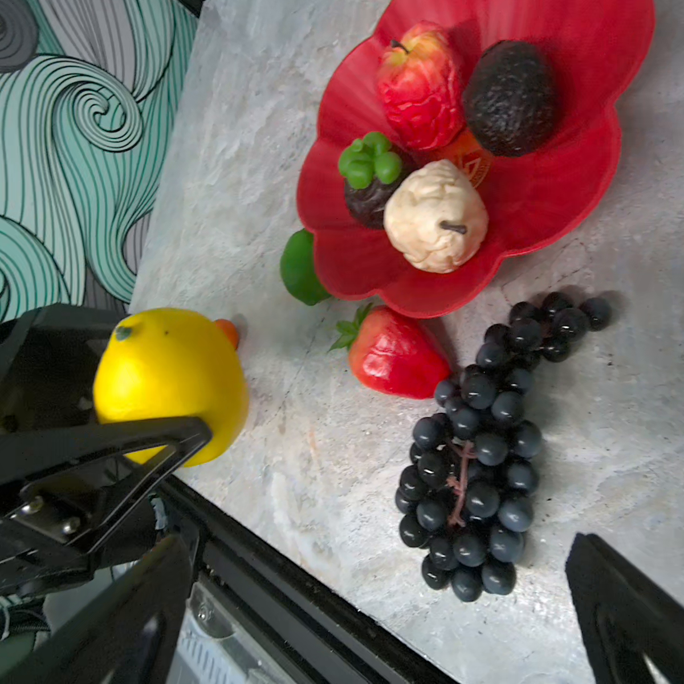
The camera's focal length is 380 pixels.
To reach the dark avocado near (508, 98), what x, y, z offset in inches should be added to the fingertip position? Axes are the camera's: x right, y down, z forward.
(3.0, -7.1, 5.2)

Please provide the x, y, z coordinates, in inches, of the glossy yellow plastic lemon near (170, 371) in a frame centered at the closed fingertips of the gripper and aligned with the camera (x right, y down, z forward).
(-3.4, -1.4, 2.6)

Find the displacement vector from the gripper fingertips to the red apple, in inches, with components along the camera axes, x right, y down, z forward.
(1.2, -8.2, 6.5)

